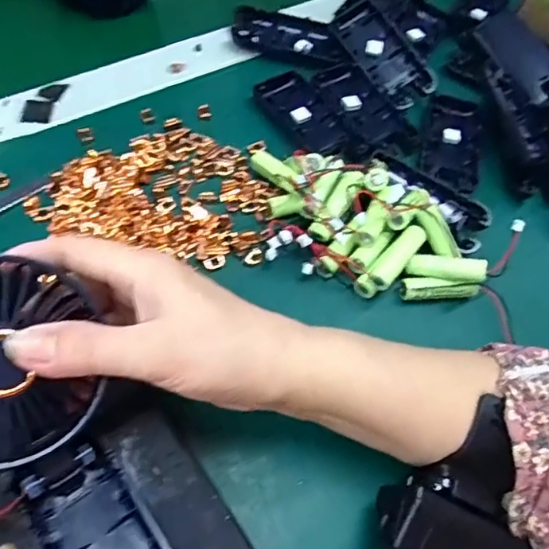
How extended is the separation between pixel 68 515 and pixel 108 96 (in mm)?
294

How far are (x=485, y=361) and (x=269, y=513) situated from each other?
136 millimetres

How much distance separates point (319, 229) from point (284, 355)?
13.1 centimetres

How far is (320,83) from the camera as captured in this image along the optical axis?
1.444ft

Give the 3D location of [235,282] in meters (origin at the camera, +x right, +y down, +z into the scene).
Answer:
(-0.025, 0.005, 0.353)

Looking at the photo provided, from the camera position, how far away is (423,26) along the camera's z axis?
20.08 inches

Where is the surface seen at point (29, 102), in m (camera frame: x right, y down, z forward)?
(-0.178, -0.126, 0.400)

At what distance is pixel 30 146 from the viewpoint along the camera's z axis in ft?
1.255

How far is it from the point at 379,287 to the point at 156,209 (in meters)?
0.154

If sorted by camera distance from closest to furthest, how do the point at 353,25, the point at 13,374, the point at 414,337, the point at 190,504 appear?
the point at 13,374 → the point at 190,504 → the point at 414,337 → the point at 353,25

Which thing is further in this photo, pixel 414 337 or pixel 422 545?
pixel 414 337

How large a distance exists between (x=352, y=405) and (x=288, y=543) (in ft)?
0.309

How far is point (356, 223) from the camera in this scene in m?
0.357

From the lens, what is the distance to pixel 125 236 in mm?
344

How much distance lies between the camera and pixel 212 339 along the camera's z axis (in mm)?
232

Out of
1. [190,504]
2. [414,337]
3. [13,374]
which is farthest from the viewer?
[414,337]

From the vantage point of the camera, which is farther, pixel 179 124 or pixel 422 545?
pixel 179 124

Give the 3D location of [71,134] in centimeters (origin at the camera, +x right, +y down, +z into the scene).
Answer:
(-14.5, -10.0, 39.2)

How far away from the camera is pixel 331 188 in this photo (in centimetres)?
36.6

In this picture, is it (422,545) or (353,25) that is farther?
(353,25)

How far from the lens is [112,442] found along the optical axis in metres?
0.261

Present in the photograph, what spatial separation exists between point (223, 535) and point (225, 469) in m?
0.045

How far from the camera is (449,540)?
10.11 inches
